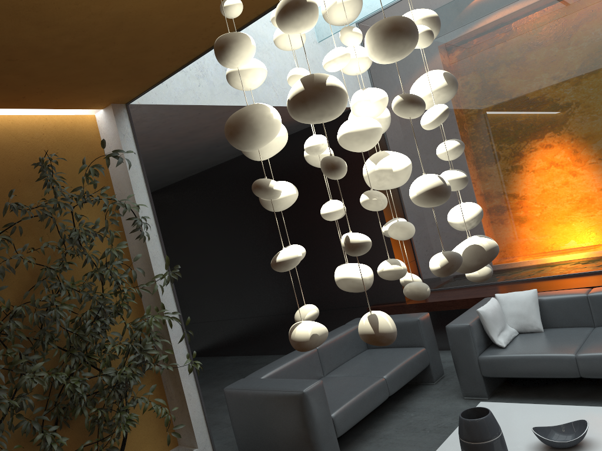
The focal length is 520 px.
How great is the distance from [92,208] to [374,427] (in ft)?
9.42

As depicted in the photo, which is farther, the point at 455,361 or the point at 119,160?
the point at 455,361

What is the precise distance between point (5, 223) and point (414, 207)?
4.54m

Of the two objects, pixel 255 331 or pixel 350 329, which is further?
pixel 255 331

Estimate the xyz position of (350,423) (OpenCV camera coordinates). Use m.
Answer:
(0.38, 1.51, 3.97)

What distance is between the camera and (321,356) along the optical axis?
4.89 meters

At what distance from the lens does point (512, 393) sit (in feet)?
14.3

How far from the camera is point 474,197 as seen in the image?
5947 mm

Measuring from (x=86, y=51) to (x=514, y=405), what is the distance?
366cm

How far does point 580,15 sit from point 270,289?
5058 millimetres

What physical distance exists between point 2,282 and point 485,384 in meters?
3.73

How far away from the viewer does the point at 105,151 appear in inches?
156

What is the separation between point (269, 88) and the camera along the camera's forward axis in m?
5.12

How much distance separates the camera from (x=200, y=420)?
3863mm

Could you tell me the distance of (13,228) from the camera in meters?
3.26

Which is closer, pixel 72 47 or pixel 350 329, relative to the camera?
pixel 72 47

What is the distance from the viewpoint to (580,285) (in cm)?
492

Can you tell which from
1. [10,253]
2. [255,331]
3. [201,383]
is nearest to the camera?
[10,253]

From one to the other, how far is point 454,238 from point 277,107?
2.63 meters

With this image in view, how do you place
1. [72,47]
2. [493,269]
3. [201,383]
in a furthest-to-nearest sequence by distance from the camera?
[201,383] > [493,269] > [72,47]

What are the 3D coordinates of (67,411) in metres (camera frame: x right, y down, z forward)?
(-1.51, 1.20, 3.37)

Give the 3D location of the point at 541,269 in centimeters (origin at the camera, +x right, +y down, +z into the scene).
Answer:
(259, 48, 560)

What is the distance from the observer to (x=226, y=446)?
477 cm
